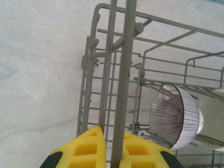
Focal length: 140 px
Input: From this vantage point, how far off is point x=137, y=84?
Output: approximately 28.4 cm
Input: Determine whether point x=47, y=6 is positioned at a distance of less than 10 cm from the camera. True or false?
Output: false
Input: Calculate the distance from point x=72, y=138 to point x=47, y=6.
Output: approximately 27.3 cm
Input: How far back from the lens is point x=144, y=10?
Output: approximately 32.8 cm
Input: At what distance from the camera does point x=146, y=127 appear?
Output: approximately 32.3 cm
Input: Is point x=9, y=143 less than 10 cm away from where the picture was taken? True or false?
Output: false
